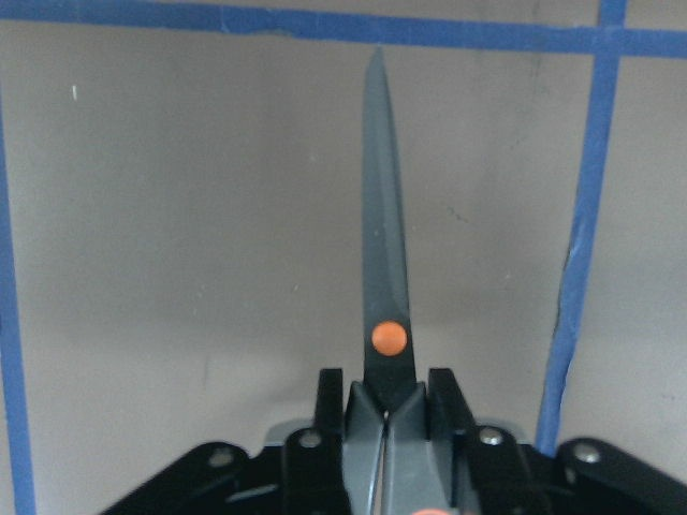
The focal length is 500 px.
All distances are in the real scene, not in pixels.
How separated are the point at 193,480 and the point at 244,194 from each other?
12.4 centimetres

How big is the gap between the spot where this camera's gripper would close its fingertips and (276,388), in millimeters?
70

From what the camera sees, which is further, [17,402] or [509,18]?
[17,402]

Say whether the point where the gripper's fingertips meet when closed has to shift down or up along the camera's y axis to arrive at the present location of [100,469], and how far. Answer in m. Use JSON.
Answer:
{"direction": "down", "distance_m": 0.037}

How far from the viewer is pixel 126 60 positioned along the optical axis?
7.63 inches

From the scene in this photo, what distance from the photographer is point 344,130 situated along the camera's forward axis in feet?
0.649

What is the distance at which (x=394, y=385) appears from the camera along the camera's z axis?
15.3 cm

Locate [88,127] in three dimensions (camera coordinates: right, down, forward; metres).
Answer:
(-0.104, -0.052, 0.198)

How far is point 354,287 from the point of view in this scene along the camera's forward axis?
0.208 m

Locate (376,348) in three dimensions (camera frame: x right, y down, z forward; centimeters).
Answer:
(0.9, 2.8, 15.4)

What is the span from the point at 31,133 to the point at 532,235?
0.681ft

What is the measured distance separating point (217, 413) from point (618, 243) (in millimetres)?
185

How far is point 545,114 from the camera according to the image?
0.197 metres

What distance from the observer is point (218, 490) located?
9.8 cm

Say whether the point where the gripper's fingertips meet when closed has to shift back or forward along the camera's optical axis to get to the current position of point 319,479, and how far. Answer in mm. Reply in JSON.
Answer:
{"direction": "back", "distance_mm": 65}

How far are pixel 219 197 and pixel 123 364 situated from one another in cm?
8.4

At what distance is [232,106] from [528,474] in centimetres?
16.4

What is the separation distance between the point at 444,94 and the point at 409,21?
31 mm

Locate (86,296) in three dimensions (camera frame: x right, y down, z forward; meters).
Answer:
(-0.110, 0.017, 0.208)

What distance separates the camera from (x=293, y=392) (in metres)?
0.216

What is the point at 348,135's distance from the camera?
0.651ft

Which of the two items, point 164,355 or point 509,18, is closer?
point 509,18

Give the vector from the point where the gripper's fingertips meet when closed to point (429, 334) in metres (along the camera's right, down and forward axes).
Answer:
(0.023, -0.025, 0.051)

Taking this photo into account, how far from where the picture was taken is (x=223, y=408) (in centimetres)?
21.7
